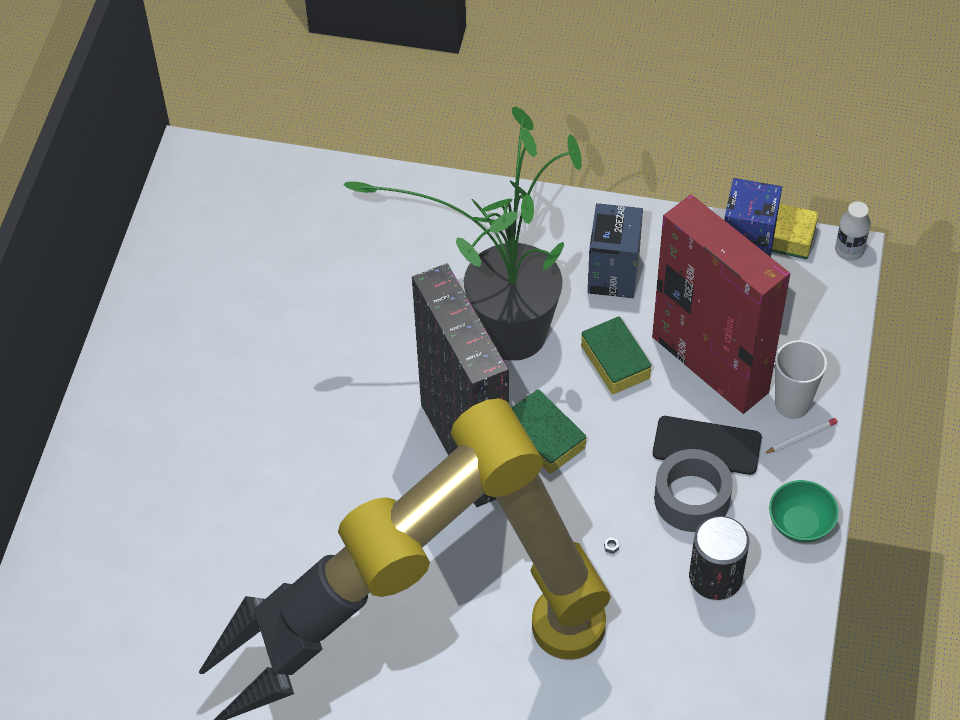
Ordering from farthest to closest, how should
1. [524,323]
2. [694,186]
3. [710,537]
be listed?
[694,186] → [524,323] → [710,537]

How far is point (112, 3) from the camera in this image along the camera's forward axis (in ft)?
9.871

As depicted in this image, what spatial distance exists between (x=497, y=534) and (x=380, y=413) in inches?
10.43

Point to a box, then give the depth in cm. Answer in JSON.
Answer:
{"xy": [614, 250], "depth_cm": 306.6}

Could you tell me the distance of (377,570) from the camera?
230.6 centimetres

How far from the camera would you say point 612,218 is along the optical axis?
309.9 cm

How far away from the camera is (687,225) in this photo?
286.2cm

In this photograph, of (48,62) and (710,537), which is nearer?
(710,537)

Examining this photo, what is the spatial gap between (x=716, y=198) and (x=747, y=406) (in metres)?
1.319

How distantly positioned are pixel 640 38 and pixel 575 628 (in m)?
2.051

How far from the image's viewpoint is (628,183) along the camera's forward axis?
4309mm

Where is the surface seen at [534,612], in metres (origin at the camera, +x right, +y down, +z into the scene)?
(0.074, 0.341, 2.826)

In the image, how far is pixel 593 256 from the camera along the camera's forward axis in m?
3.086

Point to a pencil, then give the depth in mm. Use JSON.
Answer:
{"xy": [802, 435], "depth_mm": 3007}

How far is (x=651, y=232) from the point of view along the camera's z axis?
10.593ft

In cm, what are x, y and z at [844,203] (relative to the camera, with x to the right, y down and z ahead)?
(74.5, -32.0, 427.0)

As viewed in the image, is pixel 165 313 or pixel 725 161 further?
pixel 725 161

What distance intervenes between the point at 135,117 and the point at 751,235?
3.140ft

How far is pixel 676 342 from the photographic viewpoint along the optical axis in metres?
3.066
